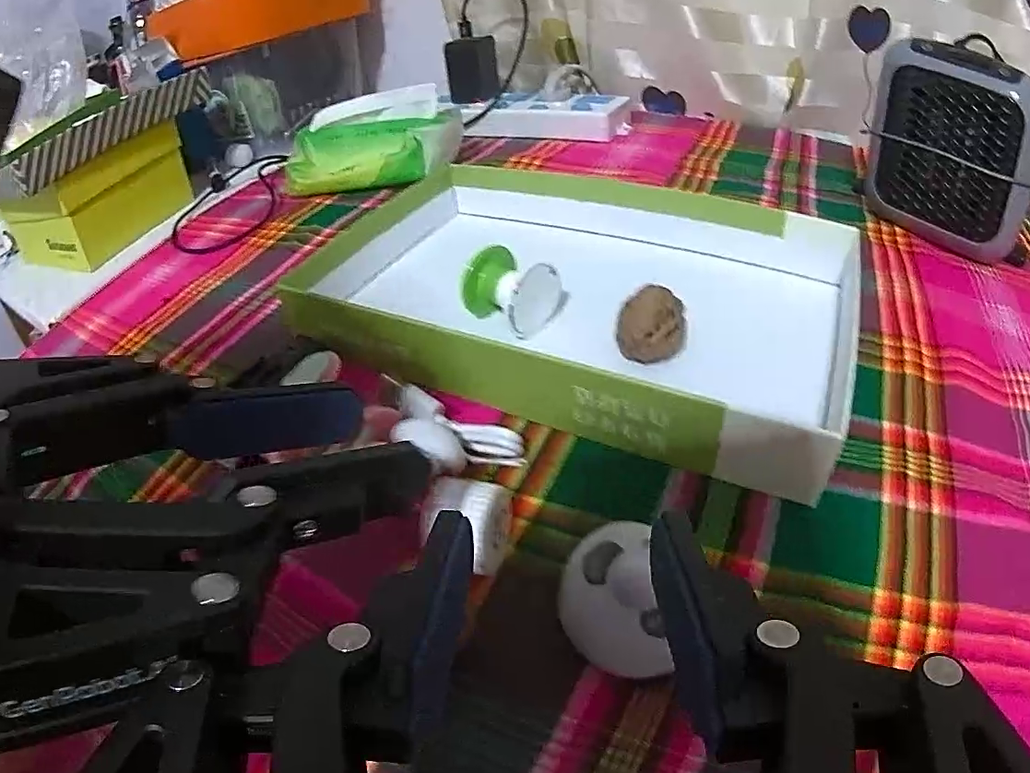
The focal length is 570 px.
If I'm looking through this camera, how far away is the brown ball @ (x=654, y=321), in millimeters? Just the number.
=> 215
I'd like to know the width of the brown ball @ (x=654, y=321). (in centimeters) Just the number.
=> 2.7
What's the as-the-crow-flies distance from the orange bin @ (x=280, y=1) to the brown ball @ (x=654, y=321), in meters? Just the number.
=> 0.527
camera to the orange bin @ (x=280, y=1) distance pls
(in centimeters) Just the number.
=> 42.8
